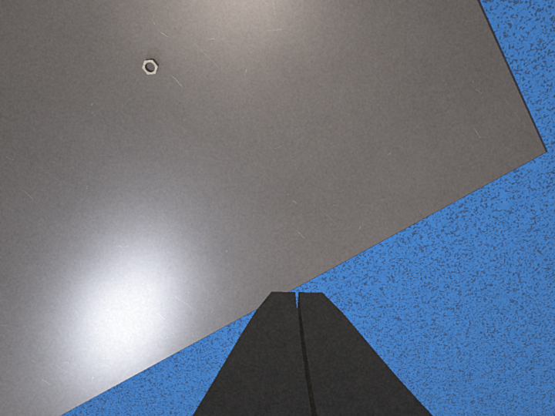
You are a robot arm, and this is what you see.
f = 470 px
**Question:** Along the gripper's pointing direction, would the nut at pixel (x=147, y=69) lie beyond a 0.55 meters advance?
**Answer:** no

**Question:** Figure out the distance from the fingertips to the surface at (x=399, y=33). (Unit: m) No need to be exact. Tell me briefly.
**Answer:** Distance is 0.26 meters.

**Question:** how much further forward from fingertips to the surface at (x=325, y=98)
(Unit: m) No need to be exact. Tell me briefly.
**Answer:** Estimated 0.25 meters.

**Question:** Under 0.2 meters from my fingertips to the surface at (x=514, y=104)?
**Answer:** no

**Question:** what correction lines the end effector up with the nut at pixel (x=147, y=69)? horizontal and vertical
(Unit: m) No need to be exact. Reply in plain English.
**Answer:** Needs 0.09 meters to the left and 0.00 meters up to point at the nut at pixel (x=147, y=69).

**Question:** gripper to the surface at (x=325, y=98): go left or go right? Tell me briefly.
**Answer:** I'd say right.

